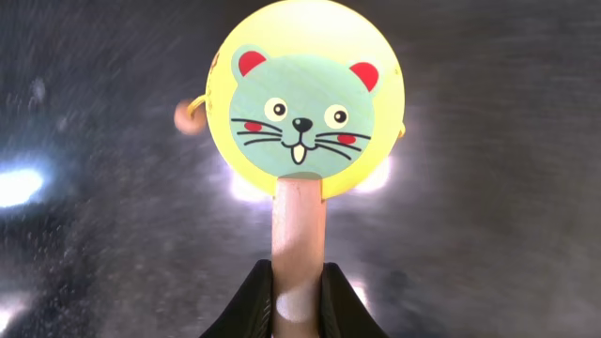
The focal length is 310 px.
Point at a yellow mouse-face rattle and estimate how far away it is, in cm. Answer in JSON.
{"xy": [303, 99], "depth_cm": 8.2}
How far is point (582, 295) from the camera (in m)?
0.243
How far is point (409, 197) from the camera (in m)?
0.221
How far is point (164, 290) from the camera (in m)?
0.252
